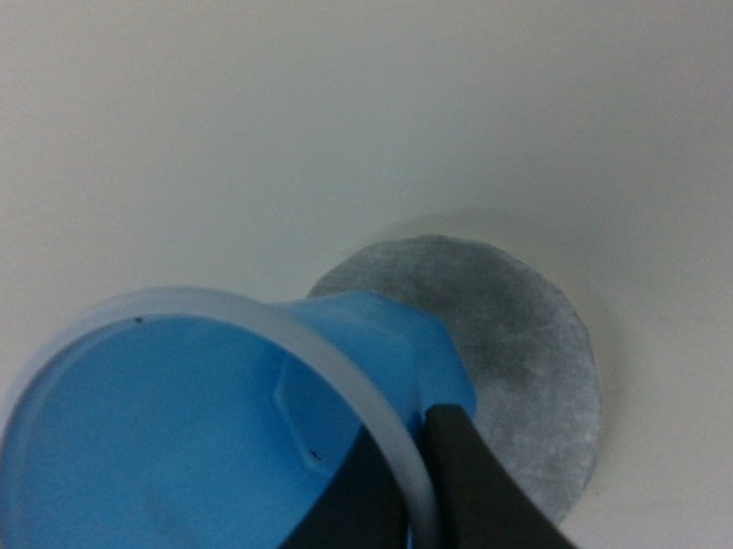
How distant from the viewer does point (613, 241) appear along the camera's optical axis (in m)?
0.193

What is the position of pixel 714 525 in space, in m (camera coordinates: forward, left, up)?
(0.180, -0.085, -0.061)

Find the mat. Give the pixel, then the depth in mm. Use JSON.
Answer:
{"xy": [520, 337], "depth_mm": 191}

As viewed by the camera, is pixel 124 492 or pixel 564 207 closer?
pixel 124 492

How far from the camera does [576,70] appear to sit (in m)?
0.200

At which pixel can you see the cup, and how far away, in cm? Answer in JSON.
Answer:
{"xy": [179, 434], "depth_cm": 14.9}

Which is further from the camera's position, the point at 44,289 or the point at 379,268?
the point at 44,289

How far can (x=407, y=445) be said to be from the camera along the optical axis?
101 millimetres

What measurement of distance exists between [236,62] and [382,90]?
0.048 metres

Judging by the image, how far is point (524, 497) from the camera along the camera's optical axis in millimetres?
88

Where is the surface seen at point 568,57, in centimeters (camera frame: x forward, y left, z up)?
(20.1, -5.5, 5.9)

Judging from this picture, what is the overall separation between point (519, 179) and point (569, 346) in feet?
0.155

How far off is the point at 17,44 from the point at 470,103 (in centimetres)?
15.6

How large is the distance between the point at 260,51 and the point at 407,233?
7.4cm

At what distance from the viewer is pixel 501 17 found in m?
0.208

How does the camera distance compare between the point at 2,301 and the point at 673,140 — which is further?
the point at 2,301

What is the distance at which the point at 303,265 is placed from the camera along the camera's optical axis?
214 millimetres

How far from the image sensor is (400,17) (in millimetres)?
216

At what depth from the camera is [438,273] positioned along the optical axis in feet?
0.653
